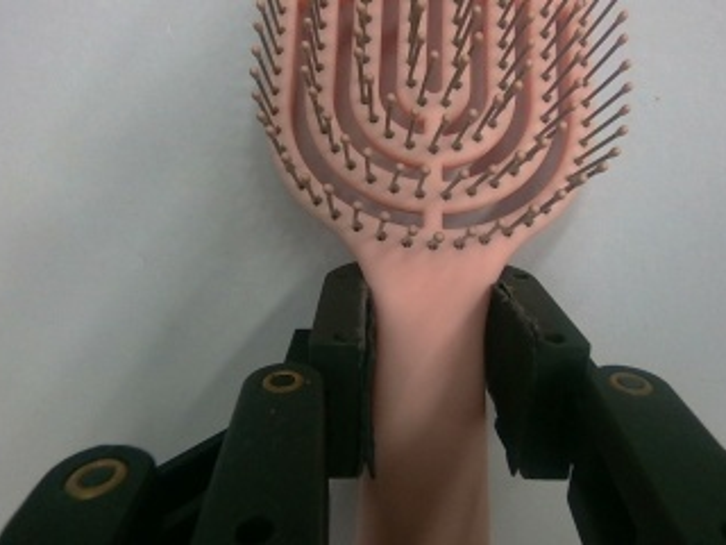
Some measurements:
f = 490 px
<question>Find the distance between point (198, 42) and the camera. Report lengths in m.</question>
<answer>Roughly 0.120 m.</answer>
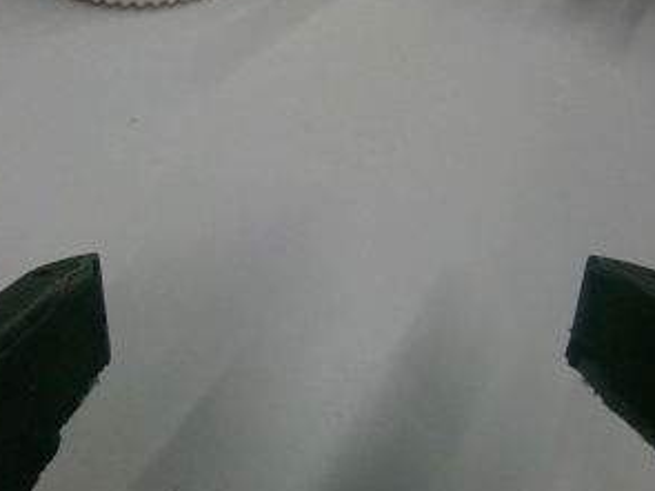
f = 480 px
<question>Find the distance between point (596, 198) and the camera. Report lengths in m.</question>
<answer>Roughly 0.194 m.</answer>
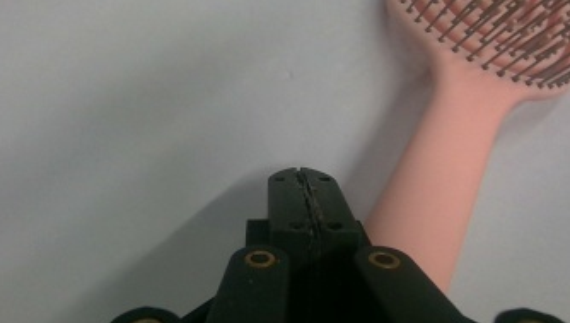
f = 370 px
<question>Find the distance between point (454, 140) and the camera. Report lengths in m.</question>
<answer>Roughly 0.098 m.</answer>
